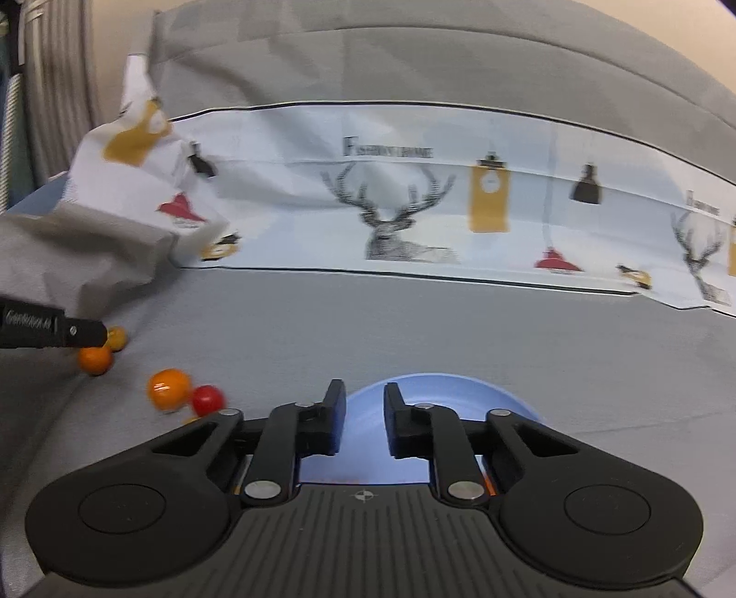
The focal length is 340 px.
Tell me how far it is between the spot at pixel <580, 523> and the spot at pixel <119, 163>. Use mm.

~489 millimeters

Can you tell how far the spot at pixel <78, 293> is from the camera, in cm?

~23.9 centimeters

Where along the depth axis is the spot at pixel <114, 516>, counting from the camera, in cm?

~3.8 centimeters

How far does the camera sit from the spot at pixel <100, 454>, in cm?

~20.6 centimeters

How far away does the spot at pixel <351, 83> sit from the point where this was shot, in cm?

~42.6 centimeters

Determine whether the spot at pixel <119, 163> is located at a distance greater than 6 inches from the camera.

yes

